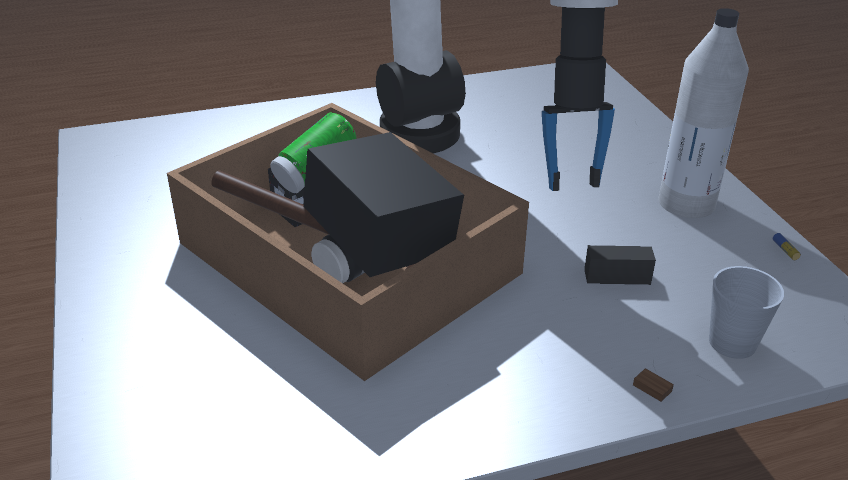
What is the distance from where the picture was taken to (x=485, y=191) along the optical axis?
1.221 m

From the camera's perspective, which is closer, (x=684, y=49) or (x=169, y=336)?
(x=169, y=336)

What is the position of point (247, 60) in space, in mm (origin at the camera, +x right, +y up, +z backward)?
(-722, 734, -3657)

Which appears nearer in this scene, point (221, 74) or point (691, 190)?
point (691, 190)

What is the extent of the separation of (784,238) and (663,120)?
39.6cm

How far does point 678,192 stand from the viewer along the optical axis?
4.442 feet

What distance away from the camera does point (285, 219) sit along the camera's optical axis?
1.351 m

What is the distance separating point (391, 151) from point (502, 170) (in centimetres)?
34.7

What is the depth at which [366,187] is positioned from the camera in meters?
1.096

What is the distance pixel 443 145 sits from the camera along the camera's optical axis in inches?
59.74

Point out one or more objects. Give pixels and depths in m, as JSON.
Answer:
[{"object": "battery", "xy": [786, 246], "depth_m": 1.291}, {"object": "box", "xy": [380, 201], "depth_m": 1.075}]

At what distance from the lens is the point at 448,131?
151.4 centimetres

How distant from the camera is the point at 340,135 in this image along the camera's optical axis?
1277 millimetres

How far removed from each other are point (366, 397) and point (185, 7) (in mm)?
3463

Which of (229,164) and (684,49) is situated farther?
(684,49)

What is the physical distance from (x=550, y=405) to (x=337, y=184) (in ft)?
1.220

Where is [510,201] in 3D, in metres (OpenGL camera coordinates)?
(0.116, 0.051, -1.194)

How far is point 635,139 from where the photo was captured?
61.65 inches
